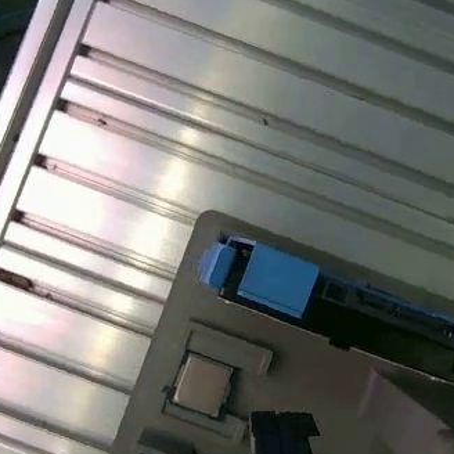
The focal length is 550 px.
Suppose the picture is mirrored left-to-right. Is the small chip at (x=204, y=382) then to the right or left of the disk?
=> right
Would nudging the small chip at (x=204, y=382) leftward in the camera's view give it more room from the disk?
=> yes
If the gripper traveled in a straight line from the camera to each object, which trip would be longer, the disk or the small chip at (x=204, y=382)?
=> the small chip
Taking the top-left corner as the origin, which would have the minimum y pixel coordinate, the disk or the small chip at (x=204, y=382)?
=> the disk
